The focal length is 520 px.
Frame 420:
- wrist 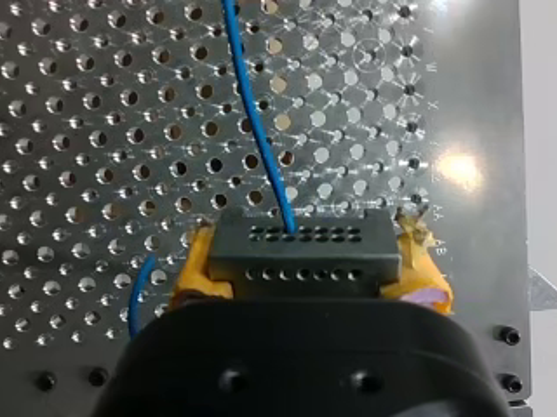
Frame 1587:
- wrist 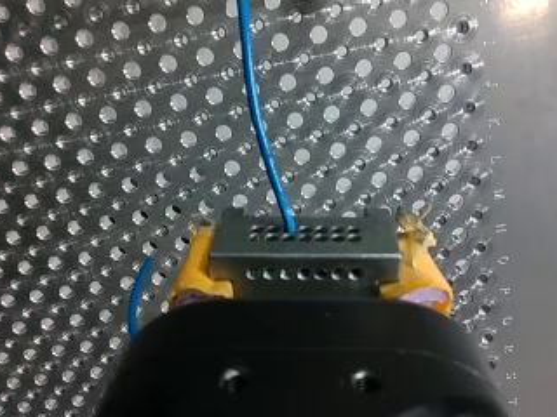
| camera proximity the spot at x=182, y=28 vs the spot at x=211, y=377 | the spot at x=211, y=377 |
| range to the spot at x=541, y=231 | 31.4 centimeters |
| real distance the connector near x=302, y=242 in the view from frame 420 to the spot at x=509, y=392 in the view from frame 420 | 25.7 centimeters |
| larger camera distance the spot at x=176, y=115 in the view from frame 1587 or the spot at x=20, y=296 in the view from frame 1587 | the spot at x=20, y=296 in the view from frame 1587 |
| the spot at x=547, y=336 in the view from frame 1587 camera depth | 33.4 centimeters |
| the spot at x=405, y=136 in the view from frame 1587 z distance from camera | 30.5 centimeters |
